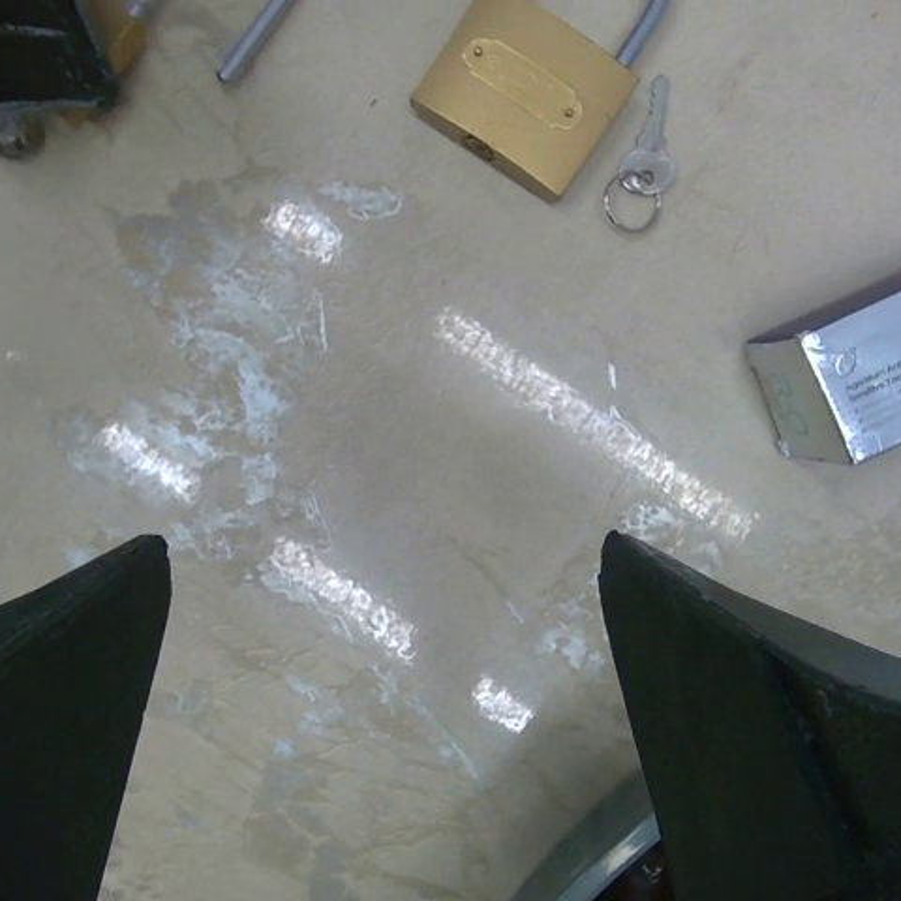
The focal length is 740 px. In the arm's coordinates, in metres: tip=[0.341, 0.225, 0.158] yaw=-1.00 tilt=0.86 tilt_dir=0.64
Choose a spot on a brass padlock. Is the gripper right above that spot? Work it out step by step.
Brass padlock: pixel (519, 89)
Spot straight below the gripper: (416, 500)
Offset right in the image ≈ 0.038 m
Offset up in the image ≈ 0.149 m
Image right, in the arm's axes = (cos(yaw), sin(yaw)) = (cos(-1.00), sin(-1.00)) = (0.540, -0.841)
Image up, in the arm's axes = (-sin(yaw), cos(yaw)) = (0.841, 0.540)
Move = offset right · image right + offset up · image up = 0.038 · (0.540, -0.841) + 0.149 · (0.841, 0.540) = (0.146, 0.049) m
New position = tip + move = (0.341, 0.225) + (0.146, 0.049) = (0.487, 0.274) m
Distance to move = √(0.146² + 0.049²) = 0.154 m
Lined up (within 0.02 m)? 0.154 ≥ 0.02, so no
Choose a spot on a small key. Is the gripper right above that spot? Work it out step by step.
Small key: pixel (648, 169)
Spot straight below the gripper: (416, 500)
Offset right in the image ≈ 0.087 m
Offset up in the image ≈ 0.125 m
Image right, in the arm's axes = (cos(yaw), sin(yaw)) = (cos(-1.00), sin(-1.00)) = (0.540, -0.841)
Image up, in the arm's axes = (-sin(yaw), cos(yaw)) = (0.841, 0.540)
Move = offset right · image right + offset up · image up = 0.087 · (0.540, -0.841) + 0.125 · (0.841, 0.540) = (0.152, -0.006) m
New position = tip + move = (0.341, 0.225) + (0.152, -0.006) = (0.493, 0.219) m
Distance to move = √(0.152² + (-0.006)²) = 0.152 m
Lined up (within 0.02 m)? 0.152 ≥ 0.02, so no
